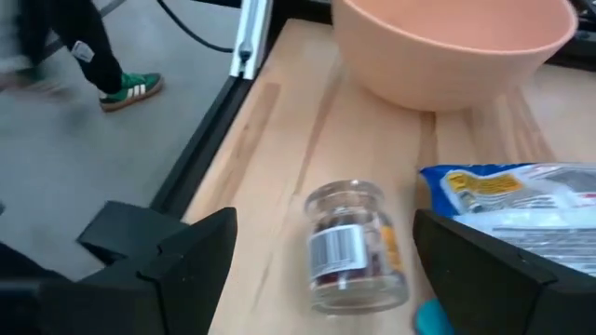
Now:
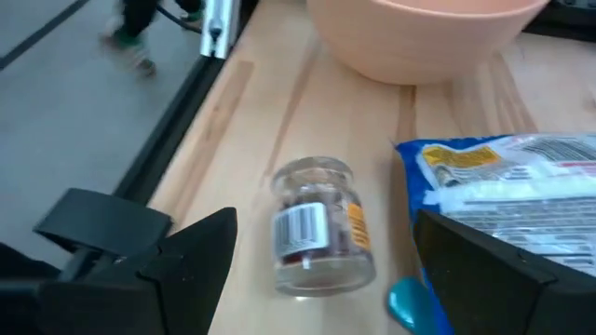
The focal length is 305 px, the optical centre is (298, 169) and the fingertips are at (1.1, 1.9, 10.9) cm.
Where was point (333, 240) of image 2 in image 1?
[369, 261]
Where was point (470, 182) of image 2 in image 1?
[496, 209]
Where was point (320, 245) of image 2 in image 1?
[358, 266]
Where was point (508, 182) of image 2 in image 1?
[535, 211]
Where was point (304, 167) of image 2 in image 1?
[337, 190]
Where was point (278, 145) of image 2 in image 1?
[306, 165]
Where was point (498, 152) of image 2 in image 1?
[521, 180]
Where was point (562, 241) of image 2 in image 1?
[590, 270]
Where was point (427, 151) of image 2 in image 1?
[452, 176]
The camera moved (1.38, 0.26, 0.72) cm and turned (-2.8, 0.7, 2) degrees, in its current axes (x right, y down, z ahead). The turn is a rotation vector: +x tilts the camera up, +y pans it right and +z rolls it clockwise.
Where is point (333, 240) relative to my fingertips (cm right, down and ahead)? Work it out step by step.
Match in image 1: (369, 261)
Lens distortion: small
Corrected for the turn = (369, 261) rotated by (2.8, -0.7, -2) degrees = (367, 242)
Disparity in x = 367 - 333 = 34 px
Pixels from centre = 367 - 298 = 69 px
Depth = (focal length × move right - pixels from centre × move ahead) / disparity = (305 × 1.38 - 69 × 0.72) / 34 = (420.9 - 49.68) / 34 = 371.22 / 34 = 10.9 cm
Right of the camera = (x - centre x) × depth / focal length = (333 - 298) × 10.9 / 305 = 1.3 cm
Down from the camera = (y - centre y) × depth / focal length = (240 - 169) × 10.9 / 305 = 2.5 cm
Offset = (right, down, depth) - fingertips = (1.3, 2.5, 10.9) - (1.1, 1.9, 10.9) = (0.2, 0.6, 0.0) cm
Would closing now pinch that exact spot? yes
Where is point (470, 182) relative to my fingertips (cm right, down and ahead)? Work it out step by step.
Match in image 1: (496, 209)
Lens distortion: small
Corrected for the turn = (496, 209) rotated by (2.8, -0.7, -2) degrees = (491, 187)
Disparity in x = 491 - 470 = 21 px
Pixels from centre = 491 - 298 = 193 px
Depth = (focal length × move right - pixels from centre × move ahead) / disparity = (305 × 1.38 - 193 × 0.72) / 21 = (420.9 - 138.96) / 21 = 281.94 / 21 = 13.4 cm
Right of the camera = (x - centre x) × depth / focal length = (470 - 298) × 13.4 / 305 = 7.6 cm
Down from the camera = (y - centre y) × depth / focal length = (182 - 169) × 13.4 / 305 = 0.6 cm
Offset = (right, down, depth) - fingertips = (7.6, 0.6, 13.4) - (1.1, 1.9, 10.9) = (6.5, -1.3, 2.5) cm
Would closing now pinch that exact spot? no
